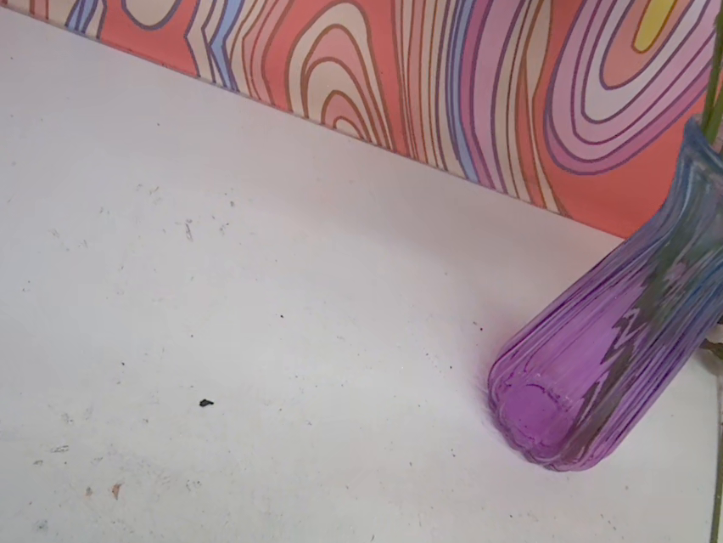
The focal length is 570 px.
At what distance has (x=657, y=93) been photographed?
657 millimetres

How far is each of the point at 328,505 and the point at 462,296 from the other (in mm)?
241

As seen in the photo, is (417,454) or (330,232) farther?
(330,232)

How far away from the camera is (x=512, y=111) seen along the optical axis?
26.11 inches

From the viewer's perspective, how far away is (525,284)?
22.14 inches

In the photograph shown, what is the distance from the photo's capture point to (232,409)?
0.343 metres

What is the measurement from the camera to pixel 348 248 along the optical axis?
495 millimetres

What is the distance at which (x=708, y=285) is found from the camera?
0.309 m

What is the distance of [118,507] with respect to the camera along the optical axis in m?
0.280

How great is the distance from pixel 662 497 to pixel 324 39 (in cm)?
50.7

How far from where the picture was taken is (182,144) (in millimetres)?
508

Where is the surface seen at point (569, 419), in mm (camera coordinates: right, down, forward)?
(141, 94, 369)

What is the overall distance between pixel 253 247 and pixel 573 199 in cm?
45.6

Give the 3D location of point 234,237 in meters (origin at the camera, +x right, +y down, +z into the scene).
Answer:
(-0.096, -0.022, 0.450)

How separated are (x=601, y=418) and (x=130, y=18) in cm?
54.6

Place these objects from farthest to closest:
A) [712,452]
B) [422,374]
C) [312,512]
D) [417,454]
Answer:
[712,452], [422,374], [417,454], [312,512]

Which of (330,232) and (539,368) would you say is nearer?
(539,368)

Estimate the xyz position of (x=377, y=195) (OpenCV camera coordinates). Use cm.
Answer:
(1.7, -6.6, 57.0)

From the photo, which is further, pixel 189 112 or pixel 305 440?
pixel 189 112

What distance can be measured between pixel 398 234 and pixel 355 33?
208 mm

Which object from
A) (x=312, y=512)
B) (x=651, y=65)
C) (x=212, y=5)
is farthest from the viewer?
(x=651, y=65)

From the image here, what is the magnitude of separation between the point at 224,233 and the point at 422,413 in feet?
0.649

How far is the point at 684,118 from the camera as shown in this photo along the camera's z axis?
0.672 m
